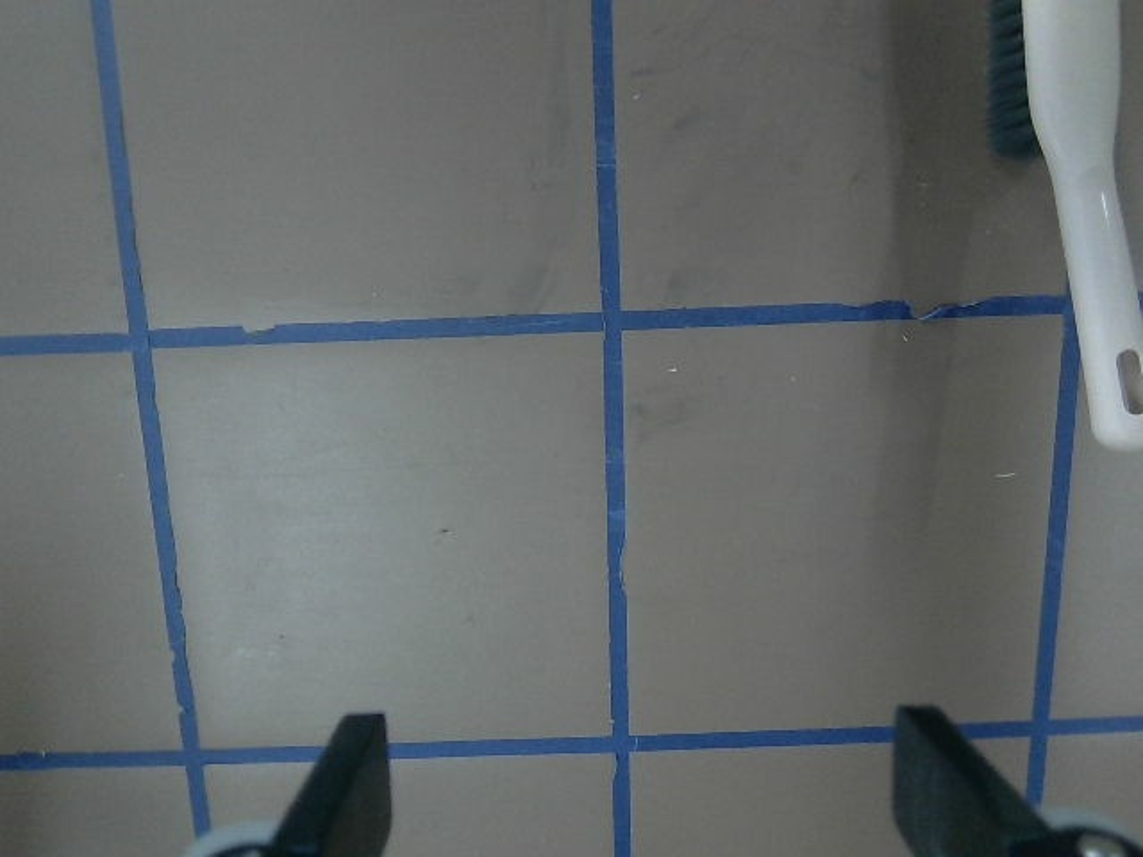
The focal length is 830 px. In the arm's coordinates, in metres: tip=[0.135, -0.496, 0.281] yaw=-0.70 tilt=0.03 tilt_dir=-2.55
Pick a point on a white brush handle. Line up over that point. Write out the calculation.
White brush handle: pixel (1068, 34)
Spot straight below the gripper: (604, 470)
Gap right in the picture ≈ 0.199 m
Gap up in the picture ≈ 0.197 m
Picture right, in the arm's axes = (cos(yaw), sin(yaw)) = (cos(-0.70), sin(-0.70)) = (0.765, -0.644)
Picture up, in the arm's axes = (-sin(yaw), cos(yaw)) = (0.644, 0.765)
Move = gap right × picture right + gap up × picture up = 0.199 × (0.765, -0.644) + 0.197 × (0.644, 0.765) = (0.279, 0.023) m
New position = tip + move = (0.135, -0.496) + (0.279, 0.023) = (0.414, -0.473) m
Distance to move = √(0.279² + 0.023²) = 0.280 m
Lined up to begin with (within 0.02 m)? 0.280 ≥ 0.02, so no
